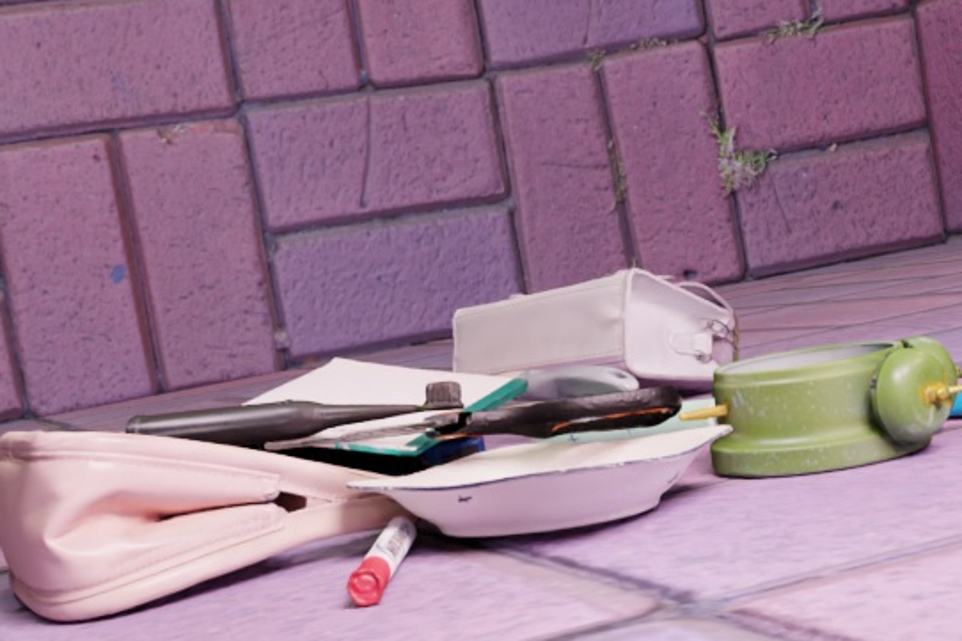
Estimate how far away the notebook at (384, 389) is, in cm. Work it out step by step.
Edge pixels: (247, 402), (522, 386)
True span parallel to the image plane ≈ 18.0 cm
Apparent span = √((522 − 247)² + (402 − 386)²) = 275 px
Focal length ≈ 1630 px
Distance from the camera = focal length × true span / apparent span = 1630 × 18.0 / 275 = 106.7 cm
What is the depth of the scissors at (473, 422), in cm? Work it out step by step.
Edge pixels: (269, 448), (681, 404)
True span parallel to the image plane ≈ 22.8 cm
Apparent span = √((681 − 269)² + (448 − 404)²) = 414 px
Distance from the camera = focal length × true span / apparent span = 1630 × 22.8 / 414 = 89.8 cm
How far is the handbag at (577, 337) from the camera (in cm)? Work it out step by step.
Edge pixels: (452, 320), (738, 331)
True span parallel to the image plane ≈ 23.6 cm
Apparent span = √((738 − 452)² + (331 − 320)²) = 286 px
Distance from the camera = focal length × true span / apparent span = 1630 × 23.6 / 286 = 134.5 cm
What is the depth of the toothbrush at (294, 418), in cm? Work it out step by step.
Edge pixels: (123, 431), (460, 395)
True span parallel to the image plane ≈ 19.9 cm
Apparent span = √((460 − 123)² + (431 − 395)²) = 339 px
Distance from the camera = focal length × true span / apparent span = 1630 × 19.9 / 339 = 95.7 cm
